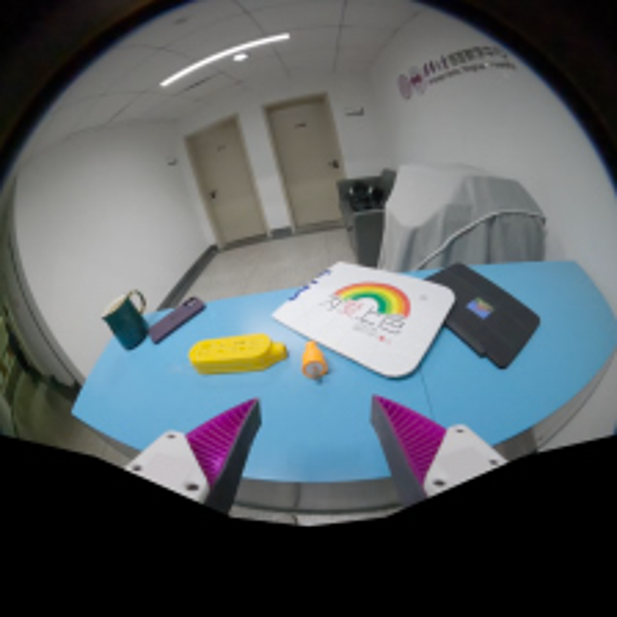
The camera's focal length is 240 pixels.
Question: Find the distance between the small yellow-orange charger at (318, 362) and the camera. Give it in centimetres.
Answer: 32.1

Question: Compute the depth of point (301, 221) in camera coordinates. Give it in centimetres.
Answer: 351.4

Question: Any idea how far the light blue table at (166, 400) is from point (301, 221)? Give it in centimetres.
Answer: 350.1

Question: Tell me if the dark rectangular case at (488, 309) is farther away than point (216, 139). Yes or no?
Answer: no

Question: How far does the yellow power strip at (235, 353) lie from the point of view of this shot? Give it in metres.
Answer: 0.358

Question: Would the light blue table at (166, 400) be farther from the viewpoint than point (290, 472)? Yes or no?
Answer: yes

